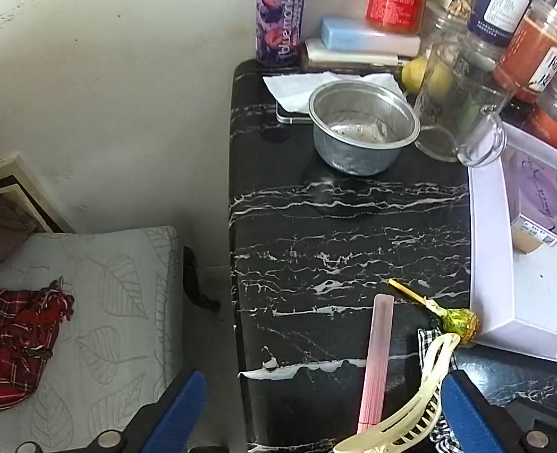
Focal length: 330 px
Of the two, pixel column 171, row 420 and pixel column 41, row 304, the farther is pixel column 41, row 304.
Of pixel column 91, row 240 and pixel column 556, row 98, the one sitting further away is pixel column 91, row 240.
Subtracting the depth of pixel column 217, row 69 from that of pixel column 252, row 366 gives -22 cm.
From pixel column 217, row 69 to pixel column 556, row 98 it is 44 cm.
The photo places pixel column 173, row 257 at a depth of 59 cm.
